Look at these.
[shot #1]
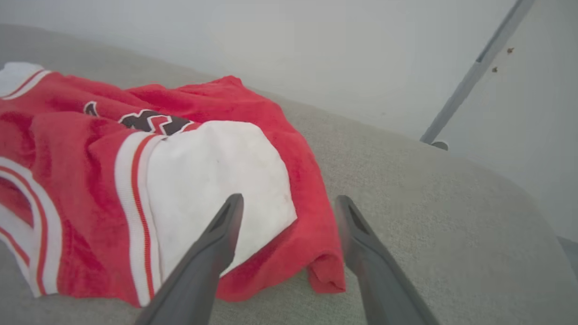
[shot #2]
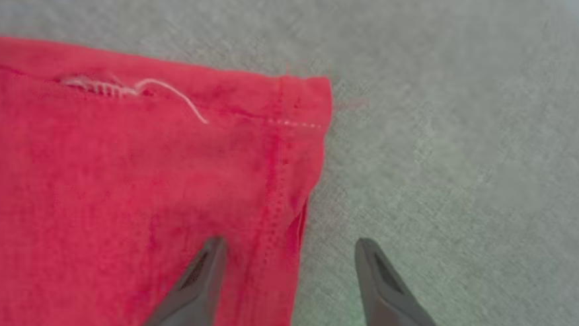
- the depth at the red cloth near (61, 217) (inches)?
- The camera is 4 inches from the red cloth near (61, 217).
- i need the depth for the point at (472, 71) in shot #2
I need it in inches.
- It's about 6 inches away.
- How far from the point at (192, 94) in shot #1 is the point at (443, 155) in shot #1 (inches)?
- roughly 14 inches
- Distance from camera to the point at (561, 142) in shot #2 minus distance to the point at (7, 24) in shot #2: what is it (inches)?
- by 2 inches
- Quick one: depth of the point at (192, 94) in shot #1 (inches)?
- Estimated at 11 inches.
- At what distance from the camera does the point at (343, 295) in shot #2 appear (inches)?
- Somewhere near 5 inches.
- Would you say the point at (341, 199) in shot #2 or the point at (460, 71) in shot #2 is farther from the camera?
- Looks like the point at (460, 71) in shot #2.
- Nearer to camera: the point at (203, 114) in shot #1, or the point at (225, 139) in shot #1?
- The point at (225, 139) in shot #1 is the nearer one.
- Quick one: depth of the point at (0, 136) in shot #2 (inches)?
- Around 4 inches.
